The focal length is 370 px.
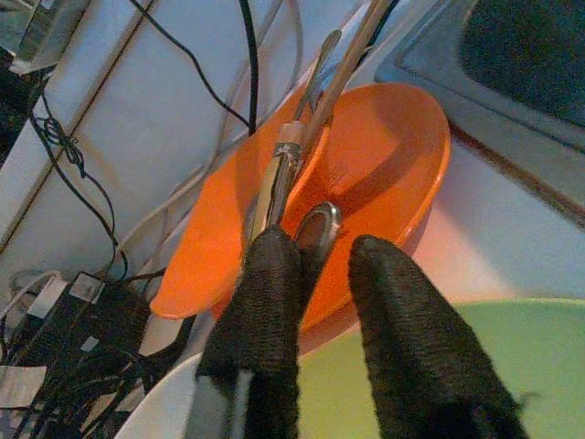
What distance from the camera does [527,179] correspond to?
161mm

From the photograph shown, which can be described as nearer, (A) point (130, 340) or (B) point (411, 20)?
(B) point (411, 20)

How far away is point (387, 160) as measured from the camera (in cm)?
24.5

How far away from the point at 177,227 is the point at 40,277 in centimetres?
21.0

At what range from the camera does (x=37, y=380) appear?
16.49 inches

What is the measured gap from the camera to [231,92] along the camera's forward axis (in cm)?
38.8

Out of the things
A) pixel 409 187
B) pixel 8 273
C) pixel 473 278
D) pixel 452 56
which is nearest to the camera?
pixel 473 278

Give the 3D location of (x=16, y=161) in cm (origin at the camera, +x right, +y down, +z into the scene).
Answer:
(-30.4, -6.4, 40.3)

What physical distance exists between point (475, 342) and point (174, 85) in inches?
15.19

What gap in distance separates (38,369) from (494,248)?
1.606 ft

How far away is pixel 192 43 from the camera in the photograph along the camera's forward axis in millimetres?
358

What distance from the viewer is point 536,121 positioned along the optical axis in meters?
0.178

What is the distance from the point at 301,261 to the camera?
0.313ft

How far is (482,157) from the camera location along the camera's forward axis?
0.190 metres

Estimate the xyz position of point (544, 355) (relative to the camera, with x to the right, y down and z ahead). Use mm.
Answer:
(74, 40, 110)

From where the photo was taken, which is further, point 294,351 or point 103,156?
point 103,156

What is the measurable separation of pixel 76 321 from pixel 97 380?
10.5 cm

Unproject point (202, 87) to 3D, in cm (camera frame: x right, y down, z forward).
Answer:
(-9.6, -13.7, 38.3)

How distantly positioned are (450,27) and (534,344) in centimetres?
26.6

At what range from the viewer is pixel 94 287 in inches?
18.32

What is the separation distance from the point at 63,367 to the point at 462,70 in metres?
0.501

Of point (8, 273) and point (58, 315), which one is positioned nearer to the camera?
point (58, 315)

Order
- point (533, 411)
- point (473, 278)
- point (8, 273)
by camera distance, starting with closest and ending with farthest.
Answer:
point (533, 411), point (473, 278), point (8, 273)
